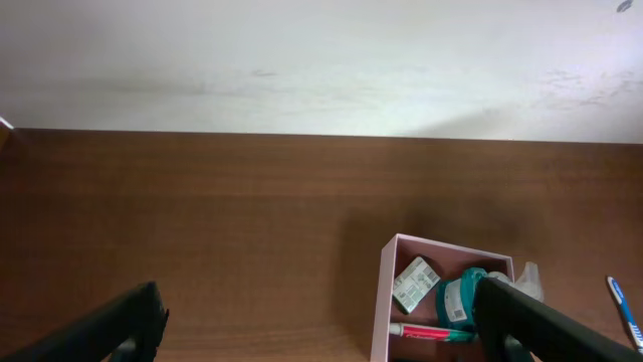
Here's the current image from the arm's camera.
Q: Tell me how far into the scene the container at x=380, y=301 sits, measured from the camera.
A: 53.4 cm
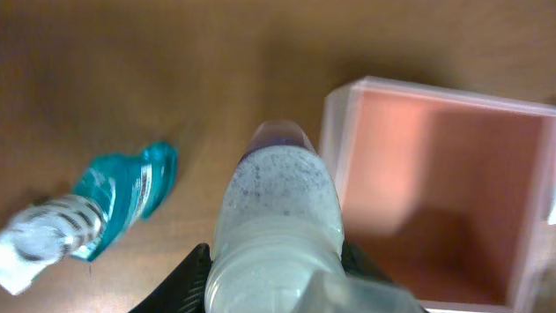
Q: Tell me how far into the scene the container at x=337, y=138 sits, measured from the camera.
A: 27.7 cm
